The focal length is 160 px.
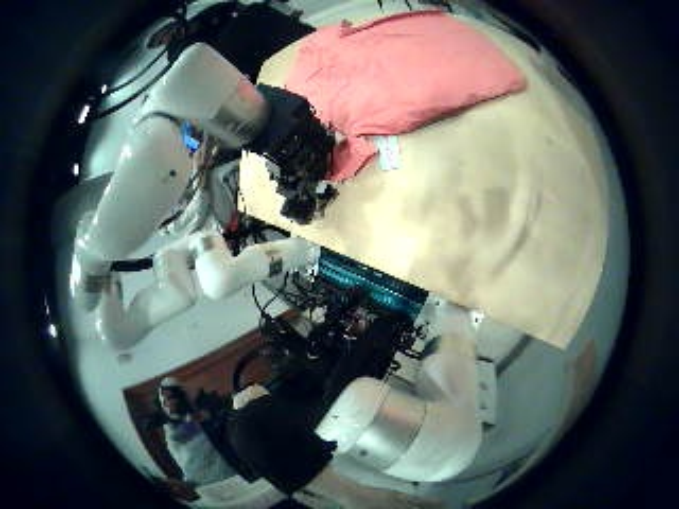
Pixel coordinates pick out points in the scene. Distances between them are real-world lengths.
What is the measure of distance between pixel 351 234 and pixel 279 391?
61.3cm

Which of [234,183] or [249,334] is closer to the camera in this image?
[234,183]

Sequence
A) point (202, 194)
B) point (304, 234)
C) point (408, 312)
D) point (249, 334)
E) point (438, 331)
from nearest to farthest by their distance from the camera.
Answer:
point (438, 331)
point (408, 312)
point (304, 234)
point (202, 194)
point (249, 334)

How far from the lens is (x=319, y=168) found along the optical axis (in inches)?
10.72

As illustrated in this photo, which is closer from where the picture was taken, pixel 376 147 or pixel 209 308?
pixel 376 147

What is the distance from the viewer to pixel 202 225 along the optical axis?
1134 mm

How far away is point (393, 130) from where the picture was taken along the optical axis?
237 mm

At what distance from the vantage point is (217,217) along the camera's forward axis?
1.19 m

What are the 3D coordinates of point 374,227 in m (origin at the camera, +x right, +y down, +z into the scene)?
(0.084, -0.046, 0.326)

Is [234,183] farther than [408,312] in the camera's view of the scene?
Yes

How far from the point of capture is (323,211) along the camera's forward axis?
384 mm

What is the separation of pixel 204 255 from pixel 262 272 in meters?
0.14

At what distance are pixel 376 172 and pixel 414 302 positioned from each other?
306 millimetres

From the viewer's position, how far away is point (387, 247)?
1.044 ft

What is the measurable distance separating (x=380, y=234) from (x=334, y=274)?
217 mm

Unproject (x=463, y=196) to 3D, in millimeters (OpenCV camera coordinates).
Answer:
(217, -91, 213)

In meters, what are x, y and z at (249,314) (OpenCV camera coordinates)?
(-0.961, 0.735, 1.604)

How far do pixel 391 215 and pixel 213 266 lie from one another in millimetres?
377

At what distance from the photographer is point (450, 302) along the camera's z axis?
278mm

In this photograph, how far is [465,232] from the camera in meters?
0.22

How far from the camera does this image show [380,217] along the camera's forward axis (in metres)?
0.31

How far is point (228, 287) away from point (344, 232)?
287 millimetres

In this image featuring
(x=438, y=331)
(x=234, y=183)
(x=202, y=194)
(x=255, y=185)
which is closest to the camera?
(x=438, y=331)
